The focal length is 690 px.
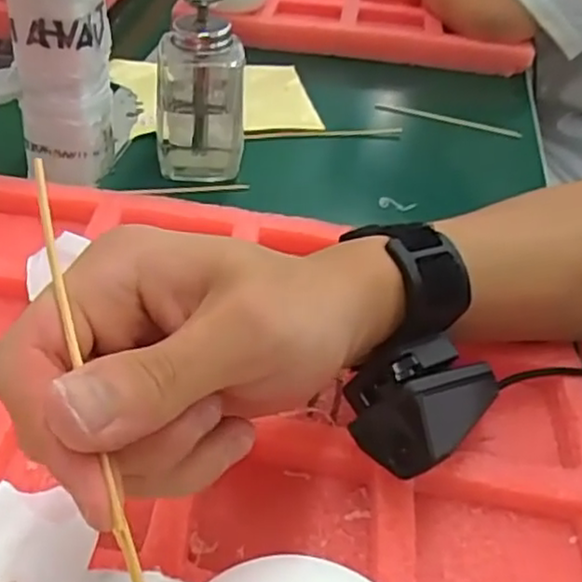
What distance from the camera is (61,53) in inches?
14.93

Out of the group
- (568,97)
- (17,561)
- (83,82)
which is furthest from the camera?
(568,97)

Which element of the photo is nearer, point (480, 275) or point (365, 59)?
point (480, 275)

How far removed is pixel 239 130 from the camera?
0.477m

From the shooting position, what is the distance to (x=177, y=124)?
1.557 feet

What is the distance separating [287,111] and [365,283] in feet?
1.150

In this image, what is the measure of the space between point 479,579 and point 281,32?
20.45 inches

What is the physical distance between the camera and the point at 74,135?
41.7cm

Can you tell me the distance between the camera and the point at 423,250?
0.261 metres

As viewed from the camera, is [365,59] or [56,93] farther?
[365,59]

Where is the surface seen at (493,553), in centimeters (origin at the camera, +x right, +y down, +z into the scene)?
(7.4, 9.7, 27.3)

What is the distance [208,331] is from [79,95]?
279 mm

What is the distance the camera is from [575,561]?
0.274 meters

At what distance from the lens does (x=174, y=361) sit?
171 mm

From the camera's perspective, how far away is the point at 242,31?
24.96 inches

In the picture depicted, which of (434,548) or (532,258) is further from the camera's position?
(532,258)

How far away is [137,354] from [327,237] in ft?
0.732

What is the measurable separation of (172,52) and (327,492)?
0.275 metres

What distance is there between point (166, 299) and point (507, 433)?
0.620ft

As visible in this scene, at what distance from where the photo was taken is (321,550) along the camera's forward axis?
26.4 cm

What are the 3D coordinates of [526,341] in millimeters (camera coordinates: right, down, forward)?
(106, 22, 332)

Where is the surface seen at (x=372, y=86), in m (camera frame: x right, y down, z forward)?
(0.073, -0.187, 0.631)

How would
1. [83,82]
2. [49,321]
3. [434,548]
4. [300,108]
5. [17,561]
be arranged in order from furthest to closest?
[300,108]
[83,82]
[434,548]
[17,561]
[49,321]
